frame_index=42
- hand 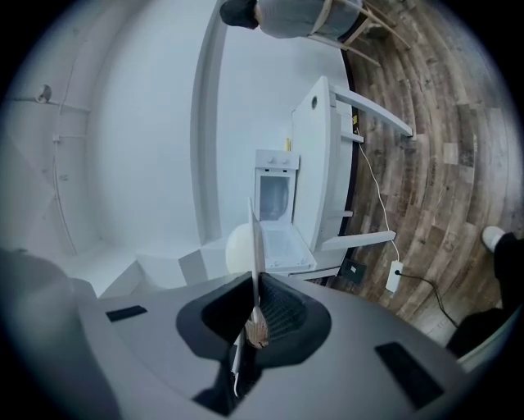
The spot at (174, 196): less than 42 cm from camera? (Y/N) N
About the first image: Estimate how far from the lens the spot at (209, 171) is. 97.9 cm
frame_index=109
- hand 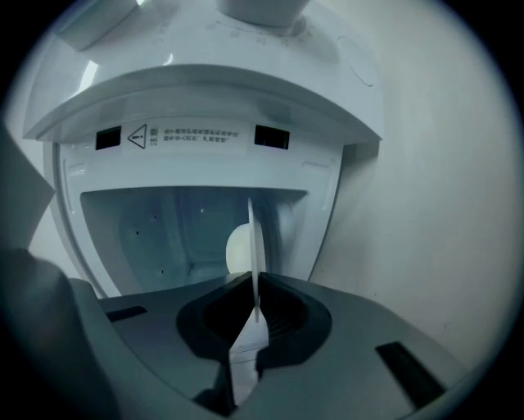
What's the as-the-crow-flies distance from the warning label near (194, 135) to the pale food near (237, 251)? 12.0 cm
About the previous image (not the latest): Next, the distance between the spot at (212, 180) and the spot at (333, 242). 100.0 cm
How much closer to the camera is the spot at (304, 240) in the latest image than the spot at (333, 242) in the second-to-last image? 46.9 cm
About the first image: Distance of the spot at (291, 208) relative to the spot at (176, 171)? 88.7 cm
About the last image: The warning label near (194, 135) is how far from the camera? 5.7 cm
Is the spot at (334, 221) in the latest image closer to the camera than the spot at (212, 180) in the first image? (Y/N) Y
